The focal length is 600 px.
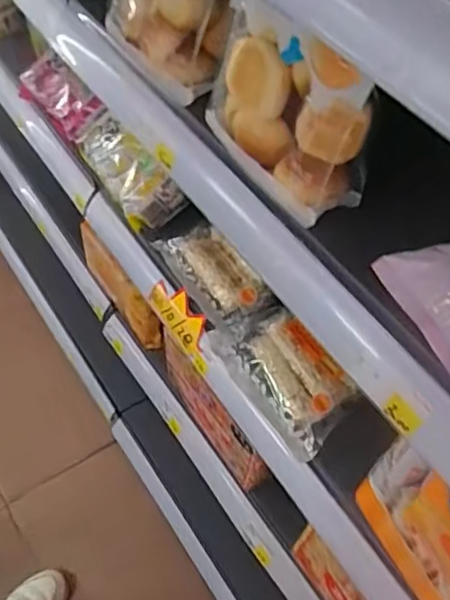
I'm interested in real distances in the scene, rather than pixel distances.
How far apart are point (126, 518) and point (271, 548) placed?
543 mm

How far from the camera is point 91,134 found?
778mm

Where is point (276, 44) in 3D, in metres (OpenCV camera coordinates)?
(0.035, -0.173, 0.419)

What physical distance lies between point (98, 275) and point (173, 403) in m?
0.25

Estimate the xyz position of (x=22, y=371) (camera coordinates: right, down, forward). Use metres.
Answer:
(-0.508, 0.181, 1.489)

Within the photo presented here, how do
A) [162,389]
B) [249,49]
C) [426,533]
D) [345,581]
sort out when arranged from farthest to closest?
[162,389] → [345,581] → [426,533] → [249,49]

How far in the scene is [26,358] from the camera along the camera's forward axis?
1502mm

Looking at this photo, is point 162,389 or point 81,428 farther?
point 81,428

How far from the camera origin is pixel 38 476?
4.215 feet

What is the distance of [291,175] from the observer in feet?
1.46

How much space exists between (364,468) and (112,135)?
1.604 ft

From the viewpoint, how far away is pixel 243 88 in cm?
46.0

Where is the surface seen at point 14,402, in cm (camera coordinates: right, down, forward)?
(-51.4, 25.2, 144.5)

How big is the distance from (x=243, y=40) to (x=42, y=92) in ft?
1.61

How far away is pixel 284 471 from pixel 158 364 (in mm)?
308

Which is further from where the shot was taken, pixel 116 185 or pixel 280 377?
pixel 116 185

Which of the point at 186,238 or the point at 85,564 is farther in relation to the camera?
the point at 85,564

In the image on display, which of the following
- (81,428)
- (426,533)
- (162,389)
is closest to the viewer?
(426,533)

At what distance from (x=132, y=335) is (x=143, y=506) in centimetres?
47.9

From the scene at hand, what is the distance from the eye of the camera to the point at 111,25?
1.873 feet

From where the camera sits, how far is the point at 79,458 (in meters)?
1.31

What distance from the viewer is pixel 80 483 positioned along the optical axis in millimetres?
1282

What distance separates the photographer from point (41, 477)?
1.29m
